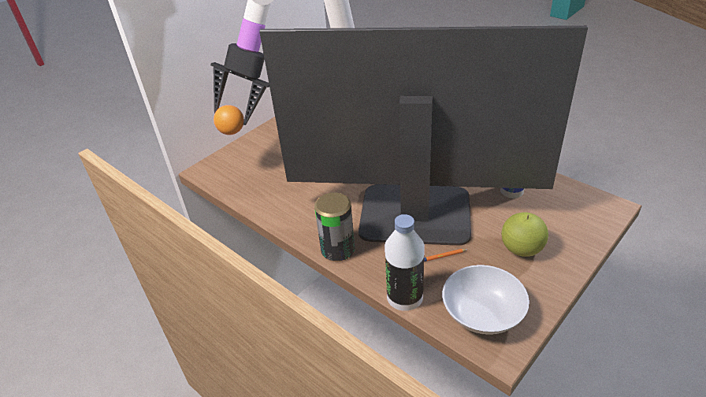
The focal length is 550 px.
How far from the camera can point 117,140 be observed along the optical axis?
269.9cm

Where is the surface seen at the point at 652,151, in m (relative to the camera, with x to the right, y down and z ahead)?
(1.277, -0.200, 2.354)

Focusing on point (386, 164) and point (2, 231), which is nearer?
point (386, 164)

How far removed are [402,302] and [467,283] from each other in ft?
0.405

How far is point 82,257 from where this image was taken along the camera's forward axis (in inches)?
82.39

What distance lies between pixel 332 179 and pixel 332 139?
0.097 m

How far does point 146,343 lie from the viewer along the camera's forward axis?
69.77 inches

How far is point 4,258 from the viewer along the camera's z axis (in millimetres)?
2114

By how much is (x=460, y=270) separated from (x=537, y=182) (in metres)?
0.237

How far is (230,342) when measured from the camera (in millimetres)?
1079

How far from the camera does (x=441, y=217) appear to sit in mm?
1105

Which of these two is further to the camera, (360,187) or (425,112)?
(360,187)

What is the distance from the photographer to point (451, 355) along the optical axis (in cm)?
89.7

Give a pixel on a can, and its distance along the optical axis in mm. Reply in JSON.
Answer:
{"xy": [335, 226], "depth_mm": 980}

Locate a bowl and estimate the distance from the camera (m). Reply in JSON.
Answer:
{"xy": [485, 299], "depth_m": 0.948}

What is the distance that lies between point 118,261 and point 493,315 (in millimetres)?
1595

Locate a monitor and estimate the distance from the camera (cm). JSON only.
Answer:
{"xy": [422, 115], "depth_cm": 93.8}

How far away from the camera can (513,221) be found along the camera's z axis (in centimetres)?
99.5

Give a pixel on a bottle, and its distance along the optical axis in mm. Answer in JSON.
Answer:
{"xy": [404, 265], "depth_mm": 873}

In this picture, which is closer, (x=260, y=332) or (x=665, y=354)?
(x=260, y=332)

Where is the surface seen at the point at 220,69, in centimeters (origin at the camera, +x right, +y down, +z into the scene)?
(-26.9, -26.1, 111.6)
